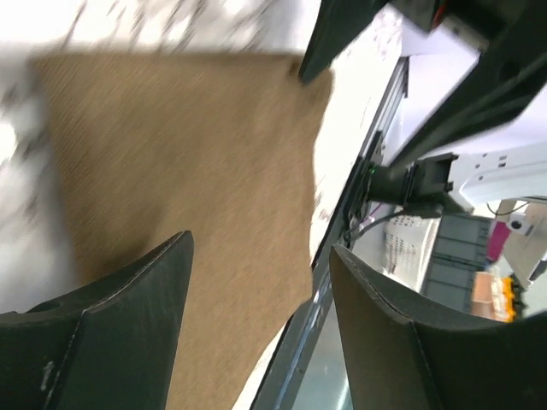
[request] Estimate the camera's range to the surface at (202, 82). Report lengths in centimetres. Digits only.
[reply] 17
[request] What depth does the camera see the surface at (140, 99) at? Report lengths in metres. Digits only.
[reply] 0.14
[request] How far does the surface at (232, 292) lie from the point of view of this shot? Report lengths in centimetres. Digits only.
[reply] 24
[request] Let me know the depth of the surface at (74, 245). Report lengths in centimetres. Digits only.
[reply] 13
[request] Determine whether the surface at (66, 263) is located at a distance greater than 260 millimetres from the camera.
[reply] Nope
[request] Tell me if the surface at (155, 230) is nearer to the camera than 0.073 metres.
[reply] Nope
